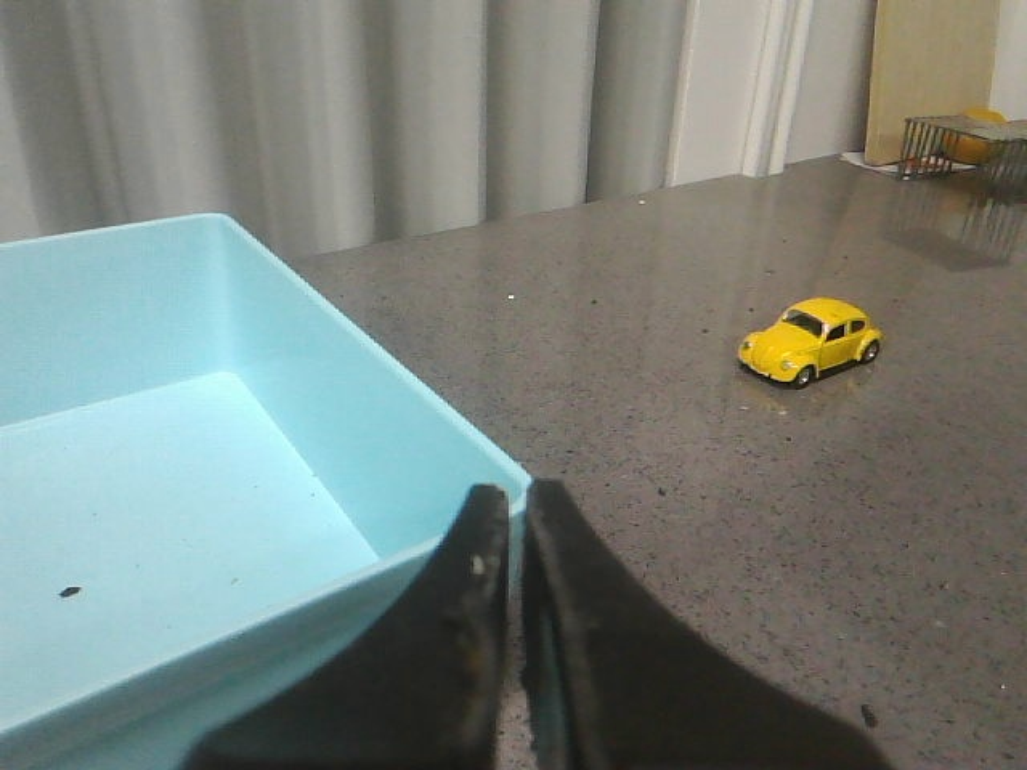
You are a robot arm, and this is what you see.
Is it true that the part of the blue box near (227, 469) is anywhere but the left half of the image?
no
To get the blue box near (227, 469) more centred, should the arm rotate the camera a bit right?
no
